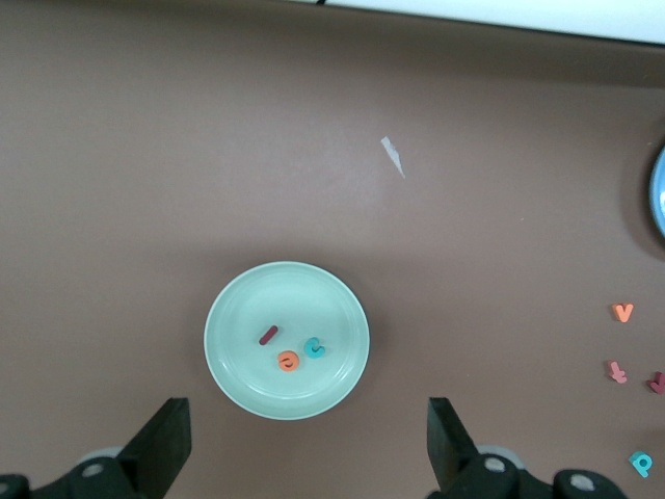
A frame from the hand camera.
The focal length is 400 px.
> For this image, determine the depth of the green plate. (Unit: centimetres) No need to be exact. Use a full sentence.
Along the camera's viewing axis, the green plate is 50 centimeters out.
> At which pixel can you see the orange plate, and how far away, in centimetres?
I can't answer that: there isn't an orange plate in the photo.
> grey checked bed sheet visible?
no
